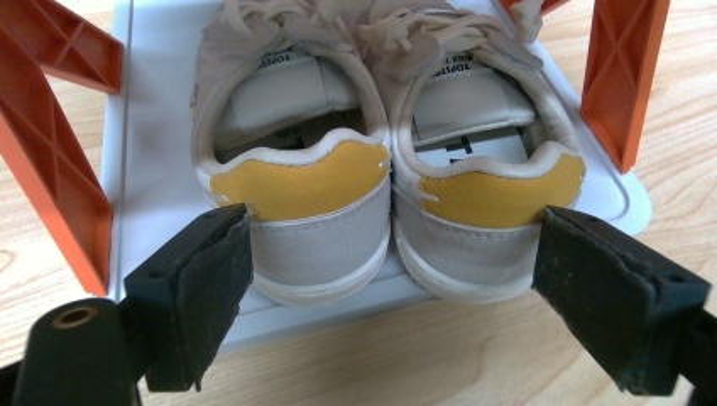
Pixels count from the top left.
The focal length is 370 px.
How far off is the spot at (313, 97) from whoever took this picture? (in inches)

Roughly 4.7 in

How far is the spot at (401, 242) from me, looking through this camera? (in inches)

Roughly 5.1 in

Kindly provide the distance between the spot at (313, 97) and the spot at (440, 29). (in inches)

Roughly 1.9 in

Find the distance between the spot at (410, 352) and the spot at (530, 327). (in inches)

Roughly 2.0 in

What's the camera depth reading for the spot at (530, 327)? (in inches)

Roughly 5.9 in

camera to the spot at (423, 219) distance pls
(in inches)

Roughly 4.1 in

